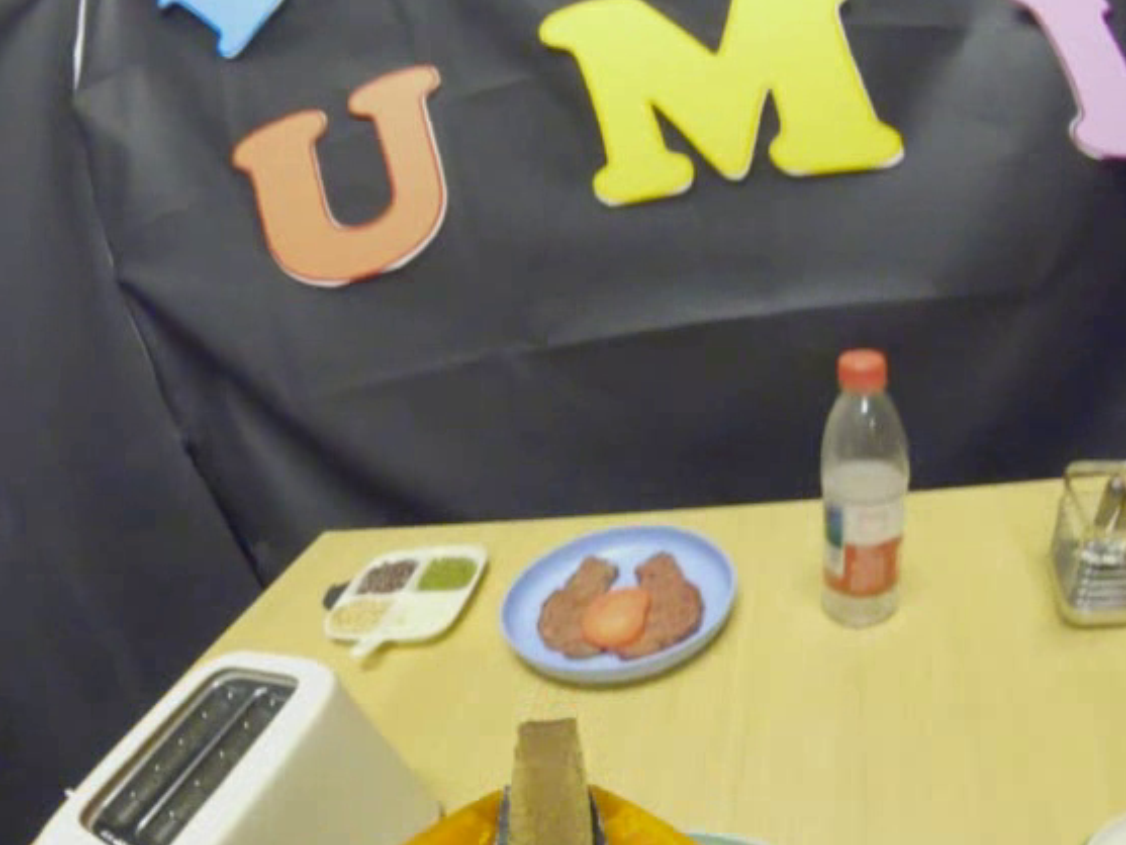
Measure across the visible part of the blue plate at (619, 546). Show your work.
Actual span ≈ 21.0 cm
Edges: (506, 634), (735, 576)
Span in the image = √((735 - 506)² + (634 - 576)²) = 236 px
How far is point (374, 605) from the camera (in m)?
0.656
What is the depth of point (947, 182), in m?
0.545
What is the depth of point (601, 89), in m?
0.607
